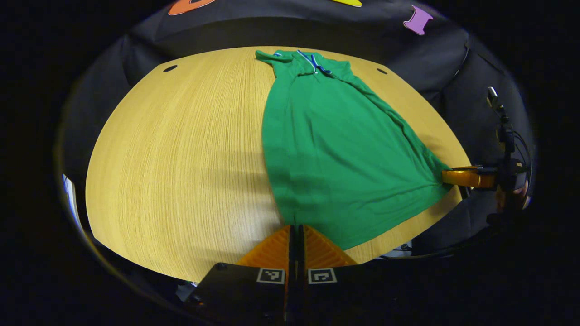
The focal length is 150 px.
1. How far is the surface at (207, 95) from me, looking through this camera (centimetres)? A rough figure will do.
approx. 21 centimetres
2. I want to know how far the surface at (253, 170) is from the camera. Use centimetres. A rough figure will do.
approx. 16 centimetres
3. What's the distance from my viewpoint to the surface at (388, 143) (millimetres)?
approx. 201 millimetres
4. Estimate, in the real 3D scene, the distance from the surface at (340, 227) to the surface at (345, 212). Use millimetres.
approx. 21 millimetres
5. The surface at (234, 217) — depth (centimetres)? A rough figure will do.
approx. 13 centimetres
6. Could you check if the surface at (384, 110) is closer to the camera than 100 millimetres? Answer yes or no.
no
